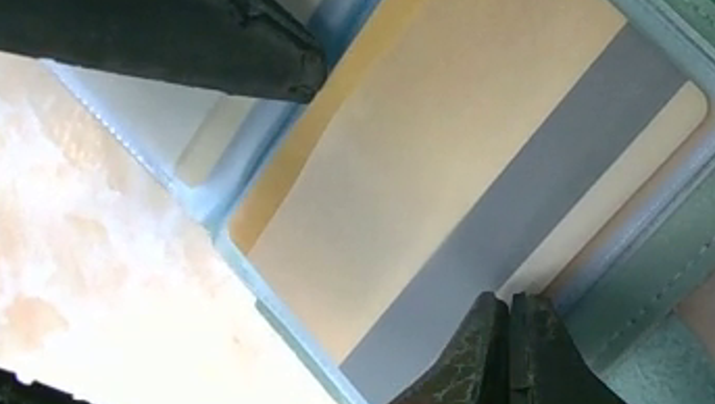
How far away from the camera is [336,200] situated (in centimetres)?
17.0

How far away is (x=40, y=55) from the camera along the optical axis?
173 millimetres

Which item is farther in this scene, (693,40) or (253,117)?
(253,117)

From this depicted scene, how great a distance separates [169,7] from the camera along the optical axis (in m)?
0.156

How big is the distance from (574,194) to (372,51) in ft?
0.146

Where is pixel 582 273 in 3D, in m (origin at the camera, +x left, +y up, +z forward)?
(-0.036, -0.012, 0.142)

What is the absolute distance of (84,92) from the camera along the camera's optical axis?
0.215 metres

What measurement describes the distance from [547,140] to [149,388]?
4.79 inches

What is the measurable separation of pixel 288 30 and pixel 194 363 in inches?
3.37

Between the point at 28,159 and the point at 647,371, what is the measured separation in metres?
0.162

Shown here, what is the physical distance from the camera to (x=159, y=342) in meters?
0.216

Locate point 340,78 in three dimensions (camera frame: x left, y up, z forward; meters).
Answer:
(0.002, 0.022, 0.164)

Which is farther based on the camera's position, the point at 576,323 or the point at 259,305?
the point at 259,305

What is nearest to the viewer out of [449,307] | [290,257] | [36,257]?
[449,307]

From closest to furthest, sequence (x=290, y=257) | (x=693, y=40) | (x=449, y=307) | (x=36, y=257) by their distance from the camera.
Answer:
(x=693, y=40) < (x=449, y=307) < (x=290, y=257) < (x=36, y=257)

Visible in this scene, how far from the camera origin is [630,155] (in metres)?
0.134

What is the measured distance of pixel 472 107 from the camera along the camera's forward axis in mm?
149

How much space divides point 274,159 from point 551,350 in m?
0.082

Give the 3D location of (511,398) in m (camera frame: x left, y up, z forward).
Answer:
(-0.018, -0.023, 0.106)

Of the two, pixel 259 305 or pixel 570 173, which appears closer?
pixel 570 173

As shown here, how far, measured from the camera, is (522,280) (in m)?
0.148

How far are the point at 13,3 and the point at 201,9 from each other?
0.032 meters

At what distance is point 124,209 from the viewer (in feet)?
0.712
